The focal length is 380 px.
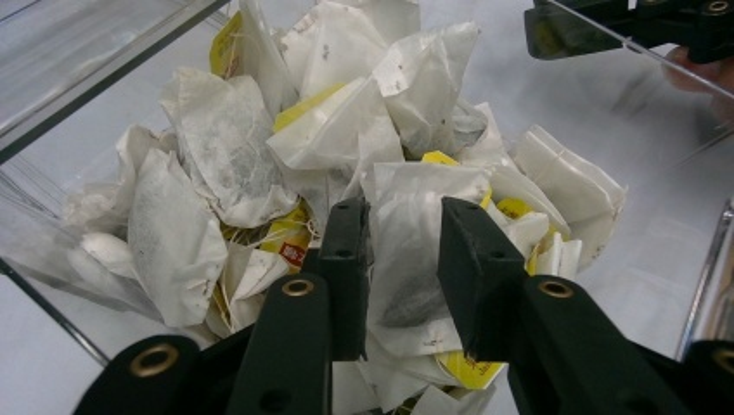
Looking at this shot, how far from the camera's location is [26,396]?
0.488 feet

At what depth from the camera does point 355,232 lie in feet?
0.267

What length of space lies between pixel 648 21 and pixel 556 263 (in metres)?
0.106

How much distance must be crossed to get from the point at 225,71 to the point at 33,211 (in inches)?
5.10

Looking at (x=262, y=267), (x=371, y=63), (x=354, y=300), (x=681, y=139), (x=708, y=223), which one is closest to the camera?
(x=354, y=300)

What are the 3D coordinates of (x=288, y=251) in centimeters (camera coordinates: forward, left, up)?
(12.6, 2.7, -1.5)

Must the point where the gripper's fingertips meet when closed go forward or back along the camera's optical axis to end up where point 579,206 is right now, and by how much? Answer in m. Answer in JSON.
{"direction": "forward", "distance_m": 0.020}

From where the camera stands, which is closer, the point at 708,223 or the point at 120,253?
the point at 120,253

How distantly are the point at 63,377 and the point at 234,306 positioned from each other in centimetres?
10.3

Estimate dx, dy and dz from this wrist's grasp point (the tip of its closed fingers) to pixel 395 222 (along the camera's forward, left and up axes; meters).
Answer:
(-0.020, 0.003, 0.004)

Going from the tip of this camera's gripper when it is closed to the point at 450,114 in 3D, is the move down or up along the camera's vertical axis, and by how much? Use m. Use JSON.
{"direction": "up", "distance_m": 0.039}

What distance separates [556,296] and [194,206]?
0.097 meters

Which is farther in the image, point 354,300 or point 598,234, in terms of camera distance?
point 598,234

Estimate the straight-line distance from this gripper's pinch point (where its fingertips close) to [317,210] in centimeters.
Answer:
2.9

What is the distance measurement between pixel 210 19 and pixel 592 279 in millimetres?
270

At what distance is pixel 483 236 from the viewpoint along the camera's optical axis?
7.9cm

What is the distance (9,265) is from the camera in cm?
16.9

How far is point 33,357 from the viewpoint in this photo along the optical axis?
0.155 meters

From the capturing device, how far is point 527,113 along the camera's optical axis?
225 millimetres

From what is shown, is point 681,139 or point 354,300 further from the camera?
point 681,139

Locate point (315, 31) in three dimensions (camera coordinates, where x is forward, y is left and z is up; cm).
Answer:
(13.4, 1.8, 6.3)

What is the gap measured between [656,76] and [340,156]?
0.799 feet

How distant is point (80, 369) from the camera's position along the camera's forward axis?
0.504ft

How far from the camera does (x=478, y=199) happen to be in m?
0.104

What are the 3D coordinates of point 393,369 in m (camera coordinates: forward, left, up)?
(0.106, -0.008, -0.046)

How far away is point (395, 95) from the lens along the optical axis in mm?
123

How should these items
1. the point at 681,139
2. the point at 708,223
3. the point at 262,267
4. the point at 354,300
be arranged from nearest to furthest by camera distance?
the point at 354,300 < the point at 262,267 < the point at 708,223 < the point at 681,139
